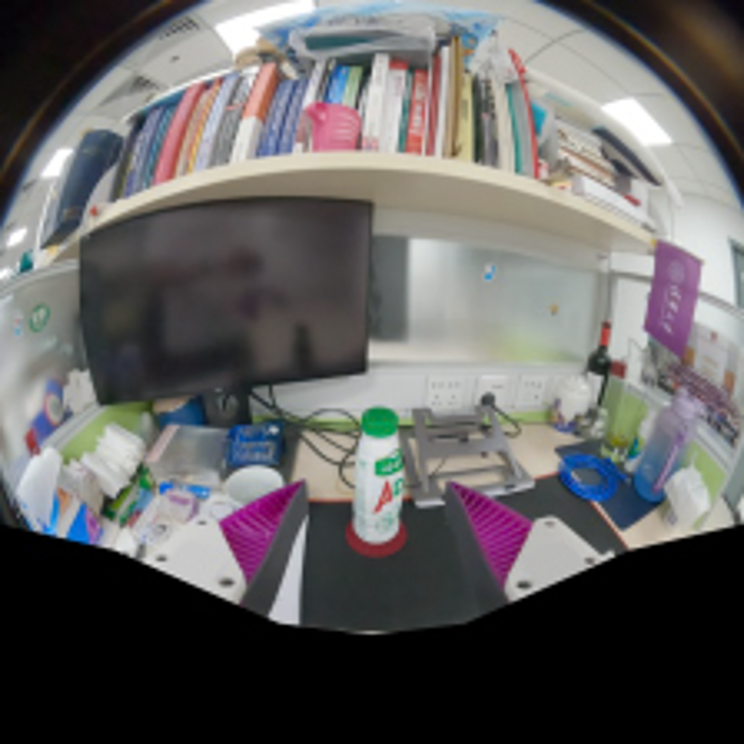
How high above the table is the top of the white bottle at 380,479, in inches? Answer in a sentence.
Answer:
Measured up from the table, the highest point of the white bottle at 380,479 is at 7.7 inches.
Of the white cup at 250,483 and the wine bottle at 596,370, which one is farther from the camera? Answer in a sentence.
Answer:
Of the wine bottle at 596,370 and the white cup at 250,483, the one farther from the camera is the wine bottle.
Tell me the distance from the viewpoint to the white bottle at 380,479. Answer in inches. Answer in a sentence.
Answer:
The estimated depth of the white bottle at 380,479 from the camera is 12.3 inches.
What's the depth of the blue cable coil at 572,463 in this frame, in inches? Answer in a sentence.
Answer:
The camera is separated from the blue cable coil at 572,463 by 19.0 inches.
